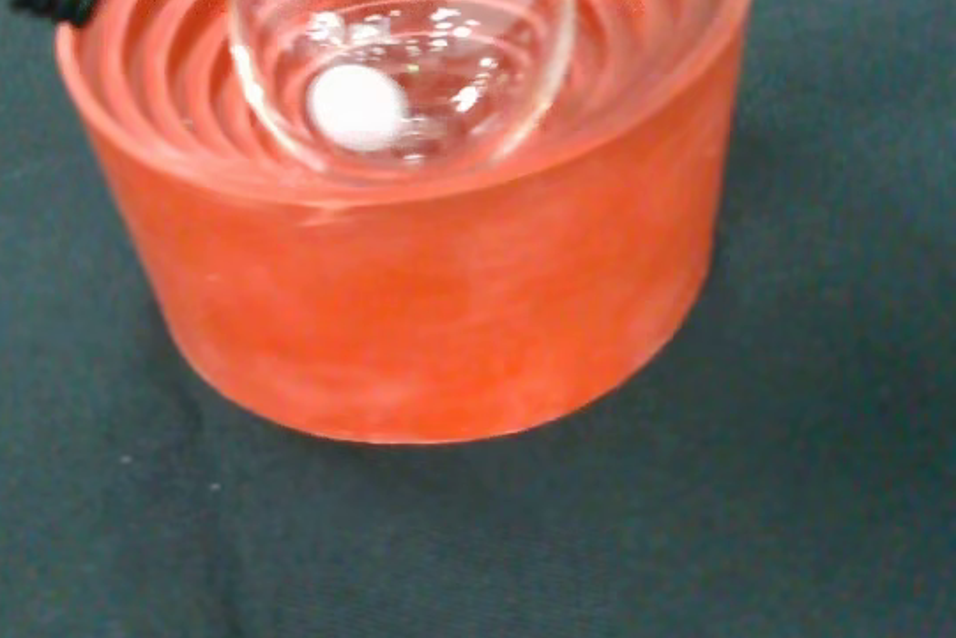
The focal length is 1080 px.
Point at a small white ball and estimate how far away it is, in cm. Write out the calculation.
Location: (357, 105)
Edges: (310, 109), (407, 109)
Size in the image = 407 − 310 = 97 px
True size ≈ 1.3 cm
Depth = focal length × true size / size in the image = 1080 × 1.3 / 97 = 14.5 cm
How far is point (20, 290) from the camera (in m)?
0.186
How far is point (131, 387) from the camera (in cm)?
16.9
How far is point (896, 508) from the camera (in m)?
0.141
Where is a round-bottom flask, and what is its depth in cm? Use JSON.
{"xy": [416, 55], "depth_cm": 14.6}
